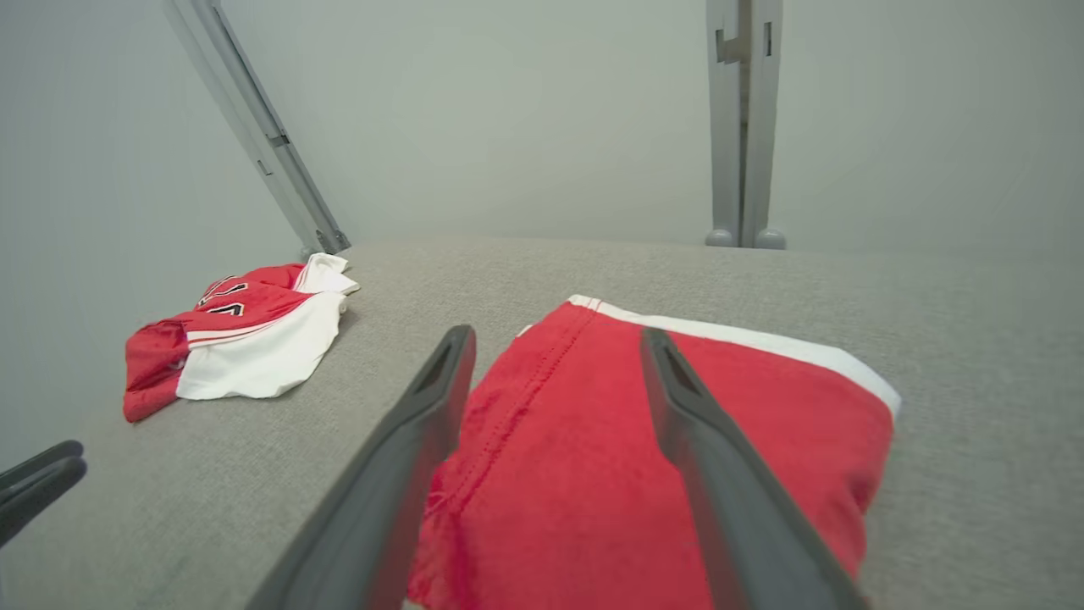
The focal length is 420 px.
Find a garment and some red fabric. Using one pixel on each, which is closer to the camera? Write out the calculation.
Garment: pixel (242, 346), depth ≈ 36.9 cm
Red fabric: pixel (250, 299), depth ≈ 43.5 cm
Comparison: 36.9 < 43.5
Answer: garment
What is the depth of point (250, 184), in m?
0.91
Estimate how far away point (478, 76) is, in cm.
67.7
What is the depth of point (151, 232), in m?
0.77
